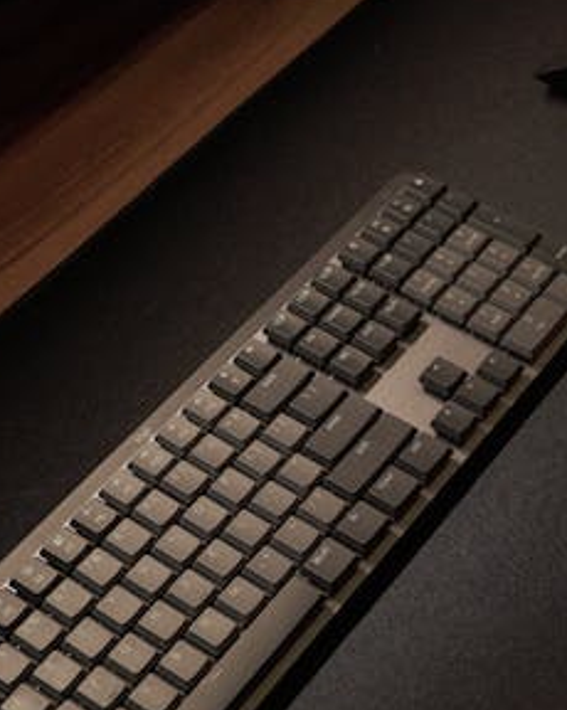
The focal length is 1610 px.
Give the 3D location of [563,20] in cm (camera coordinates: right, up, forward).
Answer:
(17, 20, 97)

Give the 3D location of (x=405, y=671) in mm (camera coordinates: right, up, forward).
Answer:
(52, -134, 674)

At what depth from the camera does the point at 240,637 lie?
666 mm

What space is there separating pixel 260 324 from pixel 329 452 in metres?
0.09

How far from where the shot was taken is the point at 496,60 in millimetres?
957

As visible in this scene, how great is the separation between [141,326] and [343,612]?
225 millimetres

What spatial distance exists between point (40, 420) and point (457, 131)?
0.95 ft

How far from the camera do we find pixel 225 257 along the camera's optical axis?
0.87 meters

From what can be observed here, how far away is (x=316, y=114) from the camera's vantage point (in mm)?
946

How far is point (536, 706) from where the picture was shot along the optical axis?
0.65 m

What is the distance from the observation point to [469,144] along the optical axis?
2.98ft

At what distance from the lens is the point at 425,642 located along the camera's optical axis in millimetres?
682

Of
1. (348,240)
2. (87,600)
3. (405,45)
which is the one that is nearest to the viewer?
(87,600)

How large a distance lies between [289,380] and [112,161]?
24cm

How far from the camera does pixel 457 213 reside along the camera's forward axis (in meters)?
0.83

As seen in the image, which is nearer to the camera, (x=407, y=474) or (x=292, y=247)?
(x=407, y=474)

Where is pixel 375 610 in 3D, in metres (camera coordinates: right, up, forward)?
(0.04, -0.11, 0.70)

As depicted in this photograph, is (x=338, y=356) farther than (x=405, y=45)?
No

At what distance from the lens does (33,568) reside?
0.70 m

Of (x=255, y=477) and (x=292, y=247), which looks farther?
(x=292, y=247)

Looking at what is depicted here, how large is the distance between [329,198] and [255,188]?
4cm

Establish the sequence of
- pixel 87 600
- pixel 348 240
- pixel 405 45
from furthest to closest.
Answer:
pixel 405 45
pixel 348 240
pixel 87 600

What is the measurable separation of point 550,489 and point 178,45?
1.37 feet
